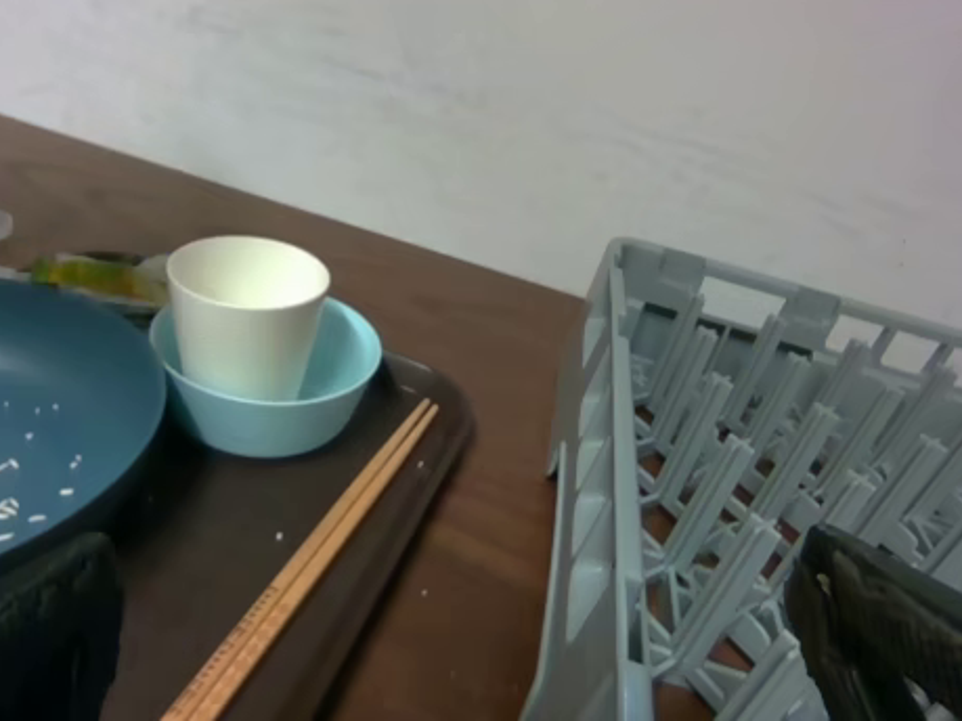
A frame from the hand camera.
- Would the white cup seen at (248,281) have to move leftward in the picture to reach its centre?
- no
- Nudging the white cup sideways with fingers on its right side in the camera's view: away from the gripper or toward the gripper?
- away from the gripper
